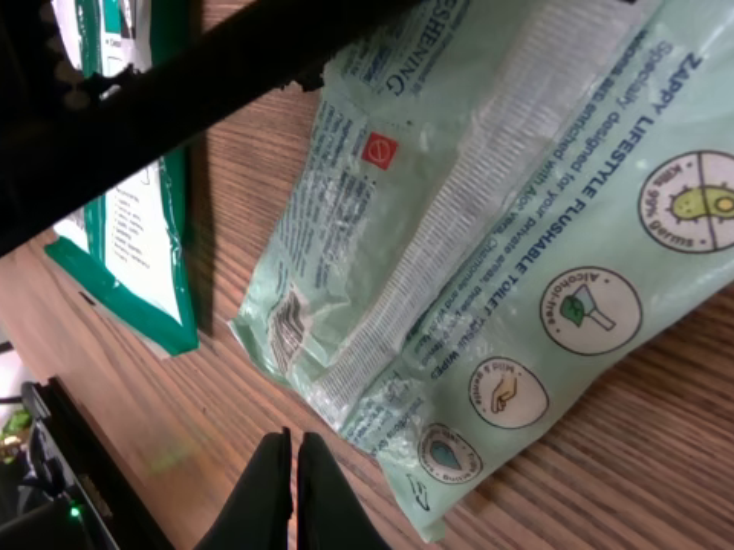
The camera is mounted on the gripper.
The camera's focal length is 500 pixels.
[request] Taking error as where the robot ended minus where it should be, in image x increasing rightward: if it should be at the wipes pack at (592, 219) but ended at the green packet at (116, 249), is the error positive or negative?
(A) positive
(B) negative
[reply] (B)
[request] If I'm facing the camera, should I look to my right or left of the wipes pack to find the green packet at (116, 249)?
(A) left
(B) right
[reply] (B)
